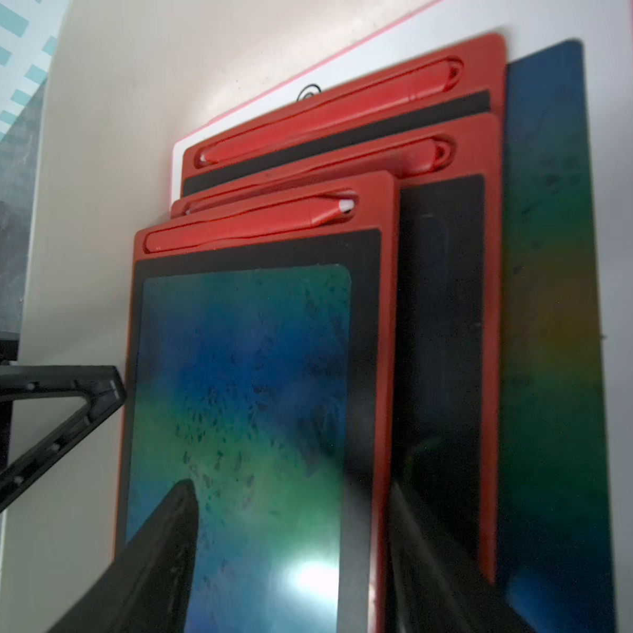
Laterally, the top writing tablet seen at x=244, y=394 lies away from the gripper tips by 1.9 centimeters to the left.
